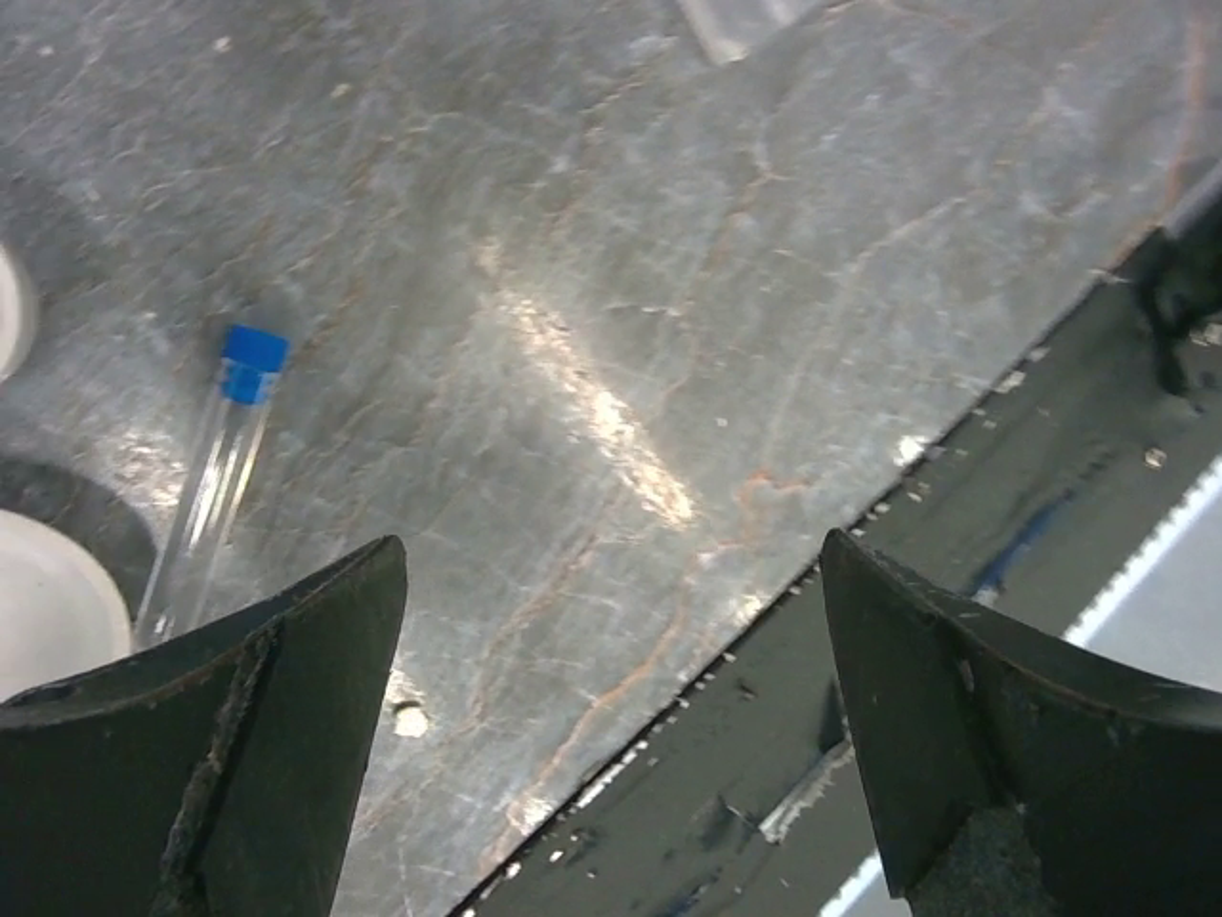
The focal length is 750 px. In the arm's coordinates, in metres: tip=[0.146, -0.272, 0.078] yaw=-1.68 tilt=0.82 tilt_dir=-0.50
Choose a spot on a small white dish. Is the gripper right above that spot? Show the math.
Small white dish: pixel (65, 625)
Spot straight below the gripper: (523, 494)
Offset right in the picture: about -0.108 m
Offset up in the picture: about -0.017 m
Picture right, in the arm's axes = (cos(yaw), sin(yaw)) = (cos(-1.68), sin(-1.68)) = (-0.109, -0.994)
Picture up, in the arm's axes = (-sin(yaw), cos(yaw)) = (0.994, -0.109)
Move = offset right * picture right + offset up * picture up = -0.108 * (-0.109, -0.994) + (-0.017) * (0.994, -0.109) = (-0.005, 0.109) m
Goal = tip + move = (0.146, -0.272) + (-0.005, 0.109) = (0.141, -0.163) m
Distance to move = sqrt((-0.005)^2 + 0.109^2) = 0.109 m
Lined up (within 0.02 m)? 0.109 >= 0.02, so no
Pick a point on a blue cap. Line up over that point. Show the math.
Blue cap: pixel (252, 354)
Spot straight below the gripper: (523, 494)
Offset right in the picture: about -0.067 m
Offset up in the picture: about 0.041 m
Picture right, in the arm's axes = (cos(yaw), sin(yaw)) = (cos(-1.68), sin(-1.68)) = (-0.109, -0.994)
Picture up, in the arm's axes = (-sin(yaw), cos(yaw)) = (0.994, -0.109)
Move = offset right * picture right + offset up * picture up = -0.067 * (-0.109, -0.994) + 0.041 * (0.994, -0.109) = (0.048, 0.062) m
Goal = tip + move = (0.146, -0.272) + (0.048, 0.062) = (0.194, -0.210) m
Distance to move = sqrt(0.048^2 + 0.062^2) = 0.078 m
Lined up to begin with (within 0.02 m)? 0.078 >= 0.02, so no
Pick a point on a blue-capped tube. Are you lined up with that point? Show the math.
Blue-capped tube: pixel (176, 610)
Spot straight below the gripper: (523, 494)
Offset right in the picture: about -0.089 m
Offset up in the picture: about -0.022 m
Picture right, in the arm's axes = (cos(yaw), sin(yaw)) = (cos(-1.68), sin(-1.68)) = (-0.109, -0.994)
Picture up, in the arm's axes = (-sin(yaw), cos(yaw)) = (0.994, -0.109)
Move = offset right * picture right + offset up * picture up = -0.089 * (-0.109, -0.994) + (-0.022) * (0.994, -0.109) = (-0.012, 0.091) m
Goal = tip + move = (0.146, -0.272) + (-0.012, 0.091) = (0.134, -0.181) m
Distance to move = sqrt((-0.012)^2 + 0.091^2) = 0.092 m
Lined up (within 0.02 m)? 0.092 >= 0.02, so no
